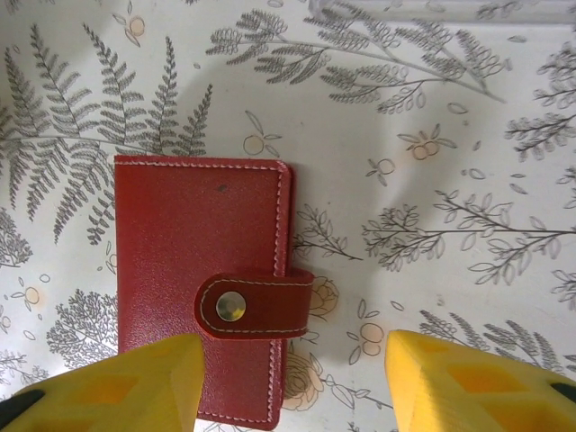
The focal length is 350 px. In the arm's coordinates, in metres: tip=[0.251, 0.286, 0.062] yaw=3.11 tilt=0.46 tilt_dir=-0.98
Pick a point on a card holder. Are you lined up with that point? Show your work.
Card holder: pixel (199, 261)
Going straight down, the gripper lands at: (327, 297)
Gap right in the picture ≈ -0.046 m
Gap up in the picture ≈ 0.017 m
Picture right, in the arm's axes = (cos(yaw), sin(yaw)) = (cos(3.11), sin(3.11)) = (-1.000, 0.032)
Picture up, in the arm's axes = (-sin(yaw), cos(yaw)) = (-0.032, -1.000)
Move = gap right × picture right + gap up × picture up = -0.046 × (-1.000, 0.032) + 0.017 × (-0.032, -1.000) = (0.045, -0.018) m
Target = tip + move = (0.251, 0.286) + (0.045, -0.018) = (0.296, 0.268) m
Distance to move = √(0.045² + (-0.018)²) = 0.048 m
Lined up (within 0.02 m)? 0.048 ≥ 0.02, so no
